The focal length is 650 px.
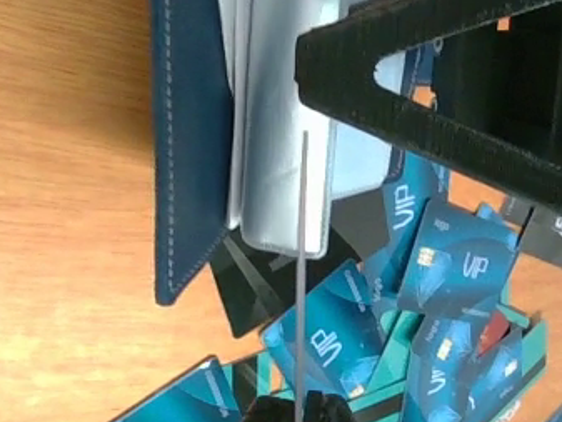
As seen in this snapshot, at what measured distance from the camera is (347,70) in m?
0.13

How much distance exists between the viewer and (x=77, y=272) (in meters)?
0.22

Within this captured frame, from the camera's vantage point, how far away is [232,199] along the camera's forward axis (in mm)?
193

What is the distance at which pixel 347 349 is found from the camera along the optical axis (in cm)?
30.5

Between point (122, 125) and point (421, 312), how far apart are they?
0.18 m

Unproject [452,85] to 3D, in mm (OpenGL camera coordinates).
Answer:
(52, 38, -194)

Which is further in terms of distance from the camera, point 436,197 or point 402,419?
point 402,419

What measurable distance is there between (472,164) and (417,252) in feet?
0.57

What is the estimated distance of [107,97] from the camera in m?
0.20

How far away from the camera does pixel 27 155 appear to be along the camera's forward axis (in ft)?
0.63

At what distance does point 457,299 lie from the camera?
0.33m

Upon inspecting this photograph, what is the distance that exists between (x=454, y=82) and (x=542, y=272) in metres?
0.24

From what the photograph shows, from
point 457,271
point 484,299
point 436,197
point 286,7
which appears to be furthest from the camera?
point 484,299

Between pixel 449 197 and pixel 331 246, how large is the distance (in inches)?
2.95

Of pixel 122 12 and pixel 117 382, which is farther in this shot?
pixel 117 382

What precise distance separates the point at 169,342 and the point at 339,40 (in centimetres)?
15.4

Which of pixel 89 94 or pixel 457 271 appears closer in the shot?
pixel 89 94

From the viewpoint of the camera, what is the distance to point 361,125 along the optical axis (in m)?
0.14

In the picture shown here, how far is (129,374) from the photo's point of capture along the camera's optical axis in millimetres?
242

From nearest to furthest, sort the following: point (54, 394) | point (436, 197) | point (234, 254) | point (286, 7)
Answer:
point (286, 7) → point (54, 394) → point (234, 254) → point (436, 197)

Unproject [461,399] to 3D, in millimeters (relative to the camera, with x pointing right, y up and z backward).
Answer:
(102, -106, -368)

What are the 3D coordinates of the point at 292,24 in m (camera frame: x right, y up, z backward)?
(0.003, 0.050, -0.174)
